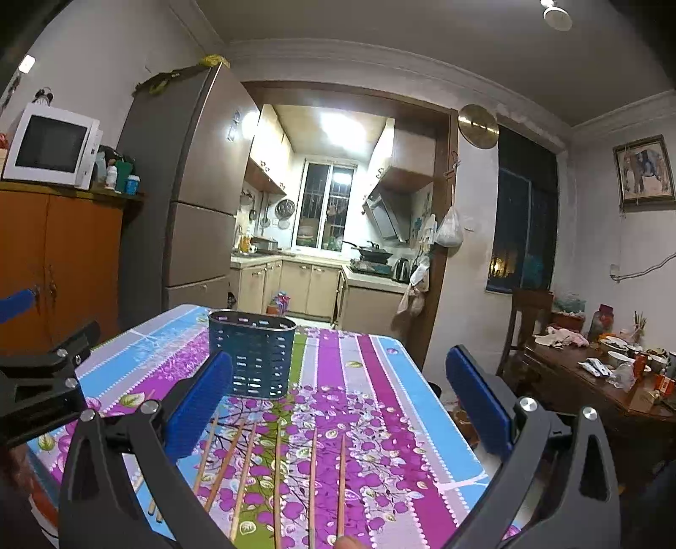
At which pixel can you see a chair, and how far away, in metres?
(528, 321), 1.600 metres

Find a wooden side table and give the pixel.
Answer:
(592, 380)

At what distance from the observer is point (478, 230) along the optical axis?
1.567 m

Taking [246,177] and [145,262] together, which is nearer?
[145,262]

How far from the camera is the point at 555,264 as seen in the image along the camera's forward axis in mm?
1718

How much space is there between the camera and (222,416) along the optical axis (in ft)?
1.123

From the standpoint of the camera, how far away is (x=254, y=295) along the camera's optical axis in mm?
2330

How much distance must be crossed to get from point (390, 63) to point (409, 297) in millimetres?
1735

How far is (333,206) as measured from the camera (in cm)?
386.1

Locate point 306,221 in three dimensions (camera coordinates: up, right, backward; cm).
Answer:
(86.9, -51.3, -386.7)

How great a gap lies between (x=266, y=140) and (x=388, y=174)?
1.279 m

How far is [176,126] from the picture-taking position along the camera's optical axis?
0.839 meters

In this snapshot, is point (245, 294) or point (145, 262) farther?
point (245, 294)

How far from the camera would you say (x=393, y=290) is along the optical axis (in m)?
1.881

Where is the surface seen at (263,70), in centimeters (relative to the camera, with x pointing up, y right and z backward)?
(154.3, -56.2, -139.1)

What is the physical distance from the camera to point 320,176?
3755 mm

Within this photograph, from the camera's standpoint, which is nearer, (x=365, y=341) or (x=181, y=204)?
(x=365, y=341)

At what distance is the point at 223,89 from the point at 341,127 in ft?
6.354

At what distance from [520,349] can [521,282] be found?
53.6 centimetres
